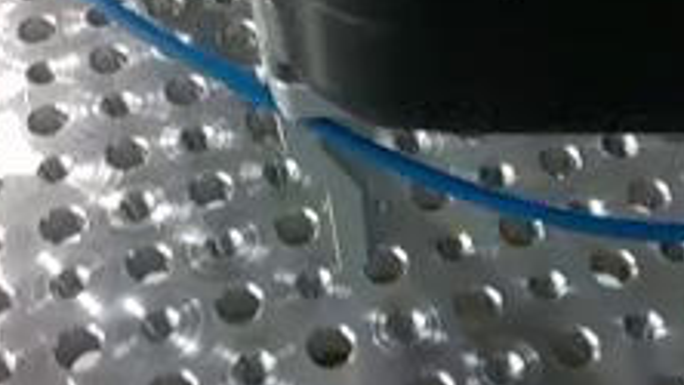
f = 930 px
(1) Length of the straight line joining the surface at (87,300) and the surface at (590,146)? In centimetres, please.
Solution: Straight line: 10.5 centimetres.
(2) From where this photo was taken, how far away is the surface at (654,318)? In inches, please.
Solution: About 6.7 inches from the camera.
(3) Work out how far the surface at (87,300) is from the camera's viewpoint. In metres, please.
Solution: Roughly 0.183 metres from the viewpoint.
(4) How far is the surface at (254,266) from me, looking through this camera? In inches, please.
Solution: It's 7.3 inches away.
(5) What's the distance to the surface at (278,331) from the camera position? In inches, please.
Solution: It's 6.9 inches away.
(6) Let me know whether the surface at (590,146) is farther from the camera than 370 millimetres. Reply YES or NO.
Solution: NO
